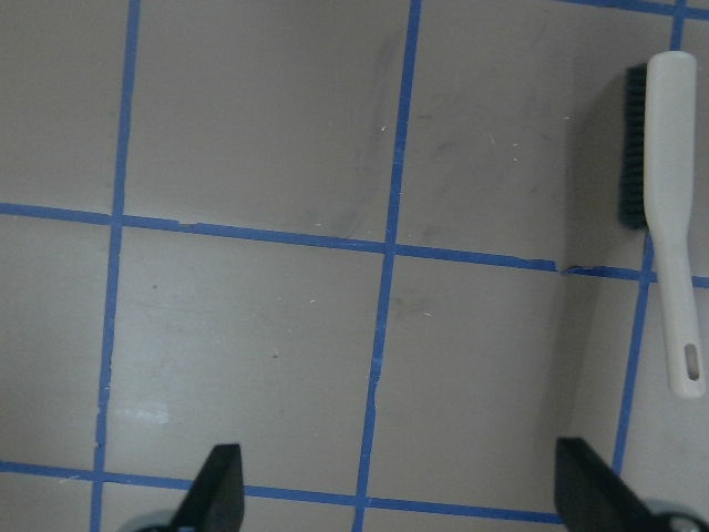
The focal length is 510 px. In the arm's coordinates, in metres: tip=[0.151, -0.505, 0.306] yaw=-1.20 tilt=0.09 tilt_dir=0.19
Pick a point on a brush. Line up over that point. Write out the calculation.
Brush: pixel (660, 89)
Where the gripper would land: (367, 327)
Error right in the image ≈ 0.236 m
Error up in the image ≈ 0.193 m
Image right, in the arm's axes = (cos(yaw), sin(yaw)) = (cos(-1.20), sin(-1.20)) = (0.362, -0.932)
Image up, in the arm's axes = (-sin(yaw), cos(yaw)) = (0.932, 0.362)
Move = error right × image right + error up × image up = 0.236 × (0.362, -0.932) + 0.193 × (0.932, 0.362) = (0.265, -0.150) m
New position = tip + move = (0.151, -0.505) + (0.265, -0.150) = (0.416, -0.655) m
Distance to move = √(0.265² + (-0.150)²) = 0.305 m
Lined up before moving (within 0.02 m)? 0.305 ≥ 0.02, so no
